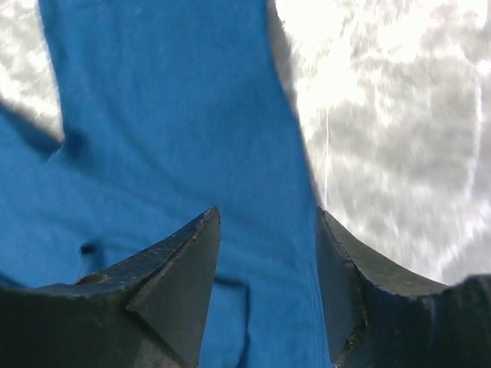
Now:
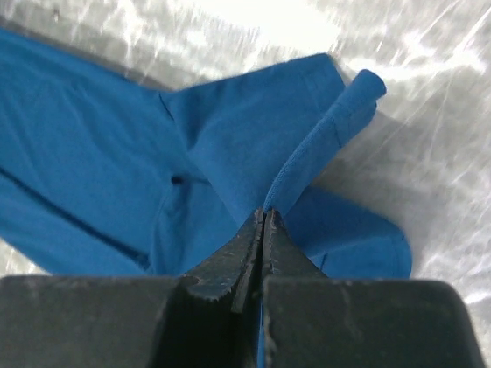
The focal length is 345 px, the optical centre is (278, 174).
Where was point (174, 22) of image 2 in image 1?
[43, 81]
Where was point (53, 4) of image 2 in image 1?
out of view
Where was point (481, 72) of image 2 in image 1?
[360, 102]
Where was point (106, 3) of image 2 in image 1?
out of view
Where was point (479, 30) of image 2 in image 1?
[345, 52]
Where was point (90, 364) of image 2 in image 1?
on the gripper
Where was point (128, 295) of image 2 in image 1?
on the gripper
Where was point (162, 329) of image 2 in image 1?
on the gripper
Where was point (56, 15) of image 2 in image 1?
out of view
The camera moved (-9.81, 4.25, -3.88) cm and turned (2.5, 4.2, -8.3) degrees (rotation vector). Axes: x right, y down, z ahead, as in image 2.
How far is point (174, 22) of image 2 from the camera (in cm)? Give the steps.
In image 1: (43, 81)
Lens distortion: small
Corrected for the turn = (43, 81) rotated by (-2.5, -4.2, 8.3) degrees = (23, 56)
Disparity in x = 23 - 174 = -151 px
Pixels from centre = 23 - 278 = -255 px
Depth = (focal length × move right - pixels from centre × move ahead) / disparity = (345 × (-9.81) - (-255) × (-3.88)) / (-151) = (-3384.45 - 989.4) / (-151) = -4373.85 / (-151) = 29.0 cm
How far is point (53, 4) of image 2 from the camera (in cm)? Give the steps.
In image 1: out of view, so can't triangulate
Estimated depth ≈ 32.7 cm
